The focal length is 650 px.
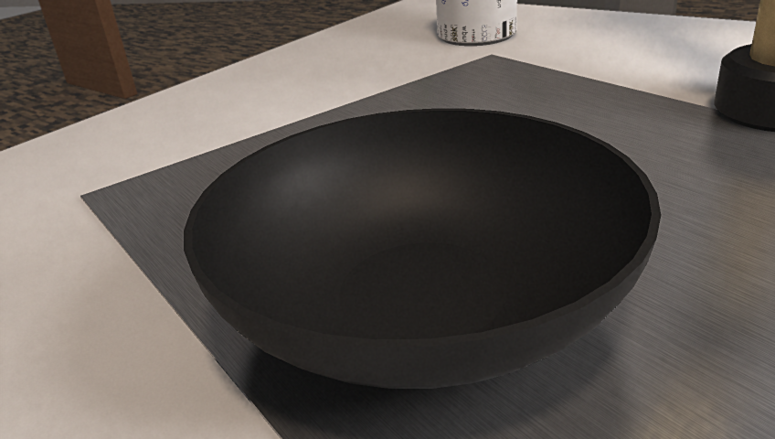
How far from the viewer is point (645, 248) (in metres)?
0.205

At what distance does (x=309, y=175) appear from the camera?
0.314 meters

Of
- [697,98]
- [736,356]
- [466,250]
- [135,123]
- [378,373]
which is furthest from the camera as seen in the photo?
[135,123]

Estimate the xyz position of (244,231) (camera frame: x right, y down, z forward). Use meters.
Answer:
(-0.061, 0.005, 0.279)

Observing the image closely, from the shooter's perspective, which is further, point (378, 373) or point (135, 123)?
point (135, 123)

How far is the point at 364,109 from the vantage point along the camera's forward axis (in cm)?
47.1

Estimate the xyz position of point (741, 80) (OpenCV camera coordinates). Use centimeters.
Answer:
(20.7, -8.1, 38.0)

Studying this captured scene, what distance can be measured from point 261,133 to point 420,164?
0.161 m

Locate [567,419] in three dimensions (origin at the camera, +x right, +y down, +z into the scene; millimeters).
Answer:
(59, 65, 212)

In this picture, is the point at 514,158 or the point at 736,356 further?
the point at 514,158

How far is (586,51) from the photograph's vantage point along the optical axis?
21.56 inches

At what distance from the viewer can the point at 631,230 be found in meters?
0.242

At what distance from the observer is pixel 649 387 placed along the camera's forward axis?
0.221 meters

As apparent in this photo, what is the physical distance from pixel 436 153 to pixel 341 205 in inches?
2.16

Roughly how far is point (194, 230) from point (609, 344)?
0.523 feet

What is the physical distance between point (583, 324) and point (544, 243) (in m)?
0.096

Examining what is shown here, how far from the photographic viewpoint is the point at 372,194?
0.322 metres

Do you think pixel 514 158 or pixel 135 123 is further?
pixel 135 123

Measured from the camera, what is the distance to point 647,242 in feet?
0.680

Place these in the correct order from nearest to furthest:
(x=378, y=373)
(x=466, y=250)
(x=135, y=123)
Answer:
1. (x=378, y=373)
2. (x=466, y=250)
3. (x=135, y=123)

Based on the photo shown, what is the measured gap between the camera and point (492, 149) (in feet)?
1.039

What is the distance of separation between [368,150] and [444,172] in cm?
3.9

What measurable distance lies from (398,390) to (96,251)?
0.624 feet
